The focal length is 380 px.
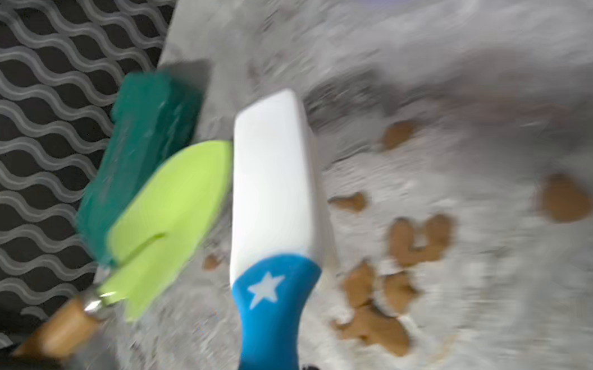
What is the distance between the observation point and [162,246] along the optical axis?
20.0cm

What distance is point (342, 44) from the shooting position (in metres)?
0.329

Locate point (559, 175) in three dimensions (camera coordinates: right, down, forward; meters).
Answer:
(0.129, -0.005, 0.199)

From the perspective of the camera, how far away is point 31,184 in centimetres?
56.8

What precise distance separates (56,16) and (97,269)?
38.6 centimetres

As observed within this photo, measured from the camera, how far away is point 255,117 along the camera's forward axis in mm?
168

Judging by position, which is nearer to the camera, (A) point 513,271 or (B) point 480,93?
(A) point 513,271

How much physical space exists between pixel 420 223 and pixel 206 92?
33.5 centimetres

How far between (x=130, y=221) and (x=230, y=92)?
0.249m

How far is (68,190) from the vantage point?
1.988 feet

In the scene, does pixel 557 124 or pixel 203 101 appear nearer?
pixel 557 124

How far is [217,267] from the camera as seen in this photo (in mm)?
370

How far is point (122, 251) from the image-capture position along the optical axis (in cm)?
21.9

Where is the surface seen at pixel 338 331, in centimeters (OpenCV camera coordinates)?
(2.7, 9.2, 25.9)

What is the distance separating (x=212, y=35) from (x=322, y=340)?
15.90 inches

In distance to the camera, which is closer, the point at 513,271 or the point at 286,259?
the point at 286,259

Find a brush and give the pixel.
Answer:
[271,200]

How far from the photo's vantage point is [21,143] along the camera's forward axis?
552 mm
